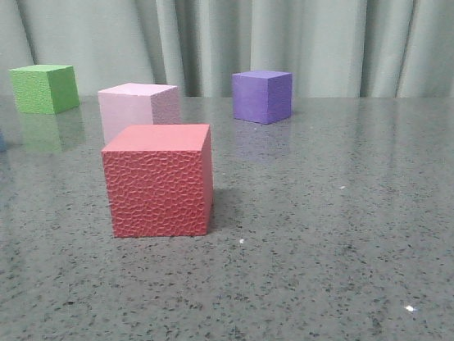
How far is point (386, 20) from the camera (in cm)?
66.2
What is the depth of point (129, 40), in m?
0.66
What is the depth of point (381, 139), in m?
0.72
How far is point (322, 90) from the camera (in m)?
0.70
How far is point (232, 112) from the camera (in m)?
0.56
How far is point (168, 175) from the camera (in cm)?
25.0
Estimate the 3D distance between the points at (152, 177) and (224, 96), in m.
0.51
